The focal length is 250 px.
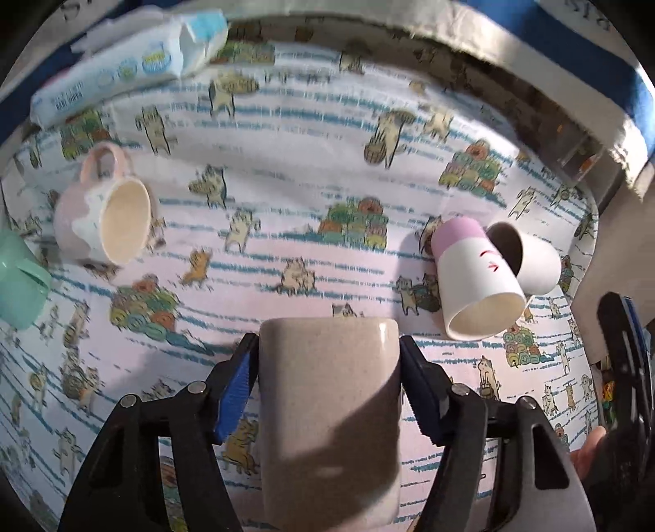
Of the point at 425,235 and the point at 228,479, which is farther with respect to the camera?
the point at 425,235

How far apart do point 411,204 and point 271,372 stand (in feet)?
0.70

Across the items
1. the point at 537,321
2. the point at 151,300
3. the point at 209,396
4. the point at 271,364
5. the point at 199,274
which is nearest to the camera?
the point at 209,396

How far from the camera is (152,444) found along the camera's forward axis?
0.05 meters

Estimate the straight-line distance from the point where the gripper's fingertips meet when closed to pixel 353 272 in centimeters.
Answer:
11.9

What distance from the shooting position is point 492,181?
0.689 ft

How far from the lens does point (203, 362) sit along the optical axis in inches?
6.35

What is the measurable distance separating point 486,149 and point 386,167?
102 millimetres

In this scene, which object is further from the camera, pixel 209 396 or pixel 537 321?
pixel 537 321

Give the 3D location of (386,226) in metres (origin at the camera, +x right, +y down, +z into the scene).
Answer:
(0.066, -0.051, 0.265)

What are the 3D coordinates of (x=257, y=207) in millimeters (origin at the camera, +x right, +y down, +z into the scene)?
(-69, -66, 240)

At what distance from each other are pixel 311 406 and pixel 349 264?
0.562 feet

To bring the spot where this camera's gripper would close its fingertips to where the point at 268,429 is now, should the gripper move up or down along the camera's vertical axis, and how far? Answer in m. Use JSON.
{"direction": "down", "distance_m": 0.028}

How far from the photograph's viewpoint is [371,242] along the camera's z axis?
0.876 feet

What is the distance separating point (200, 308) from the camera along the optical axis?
188mm

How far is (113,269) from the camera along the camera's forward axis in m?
0.18

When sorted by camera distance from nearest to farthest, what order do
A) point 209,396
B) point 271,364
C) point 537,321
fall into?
point 209,396 < point 271,364 < point 537,321

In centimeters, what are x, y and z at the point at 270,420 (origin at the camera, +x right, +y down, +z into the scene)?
(-2.2, 5.9, 8.6)

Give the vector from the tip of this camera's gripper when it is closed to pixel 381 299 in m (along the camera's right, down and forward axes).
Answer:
(0.051, -0.011, 0.096)

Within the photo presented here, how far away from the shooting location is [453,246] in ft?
0.70

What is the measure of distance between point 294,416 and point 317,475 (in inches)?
1.05

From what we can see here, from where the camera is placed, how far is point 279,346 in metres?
0.10

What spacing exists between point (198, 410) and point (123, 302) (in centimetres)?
17.8

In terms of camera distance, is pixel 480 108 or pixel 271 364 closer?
pixel 271 364

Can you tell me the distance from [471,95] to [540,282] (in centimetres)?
25.5

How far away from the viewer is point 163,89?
0.409 feet

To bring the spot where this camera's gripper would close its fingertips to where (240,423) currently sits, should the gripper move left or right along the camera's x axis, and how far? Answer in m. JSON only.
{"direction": "left", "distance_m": 0.058}
